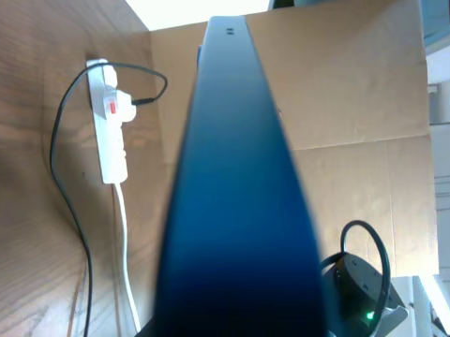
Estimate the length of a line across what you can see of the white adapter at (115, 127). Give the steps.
Actual size ≈ 20.0 cm
Opposite edges: (107, 65), (123, 179)
Size in pixels = √((123 − 107)² + (179 − 65)²) = 115 px
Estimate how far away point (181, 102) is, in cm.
92.1
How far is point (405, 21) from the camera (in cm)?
84.0
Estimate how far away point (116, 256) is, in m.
0.547
